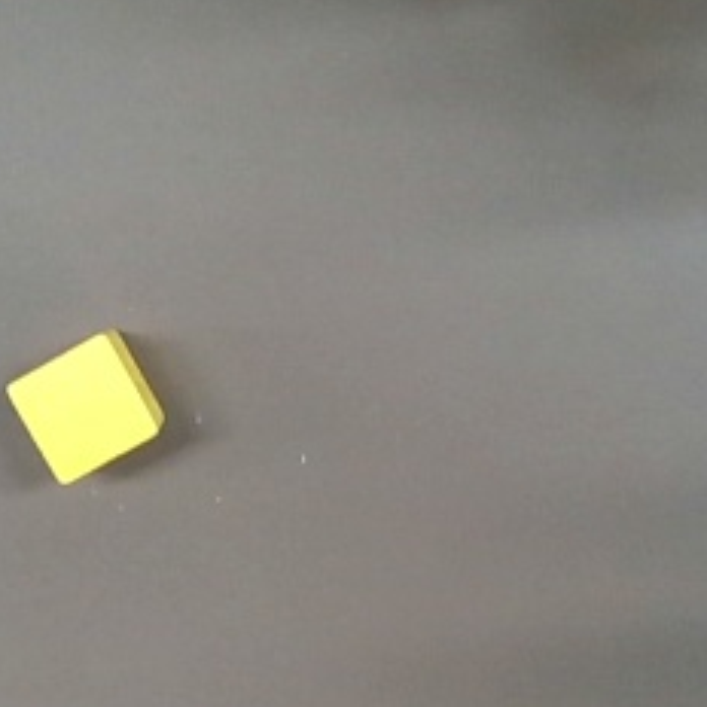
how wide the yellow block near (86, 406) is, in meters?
0.053 m.
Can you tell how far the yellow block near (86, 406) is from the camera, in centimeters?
50.0 cm.
